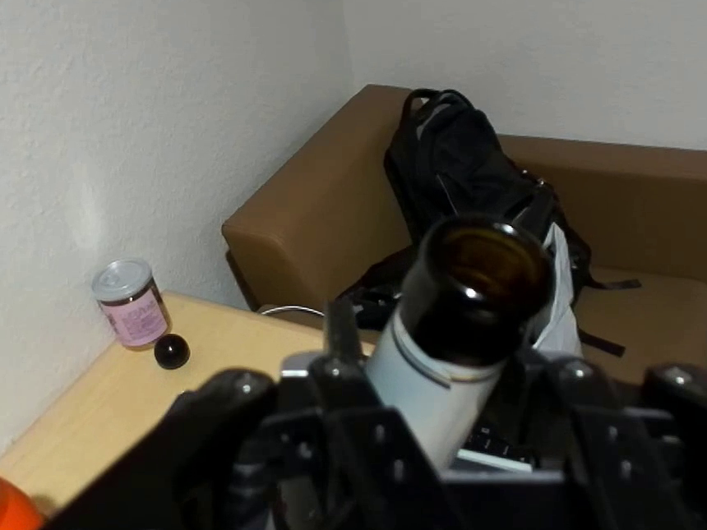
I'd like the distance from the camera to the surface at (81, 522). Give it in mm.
81 millimetres
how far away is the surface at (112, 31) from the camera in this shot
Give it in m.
0.800 metres
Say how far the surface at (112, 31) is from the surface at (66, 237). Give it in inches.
11.4 inches
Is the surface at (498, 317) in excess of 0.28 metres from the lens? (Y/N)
N
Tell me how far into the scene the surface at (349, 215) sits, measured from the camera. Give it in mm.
1072 millimetres
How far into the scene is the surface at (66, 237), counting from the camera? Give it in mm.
788 millimetres
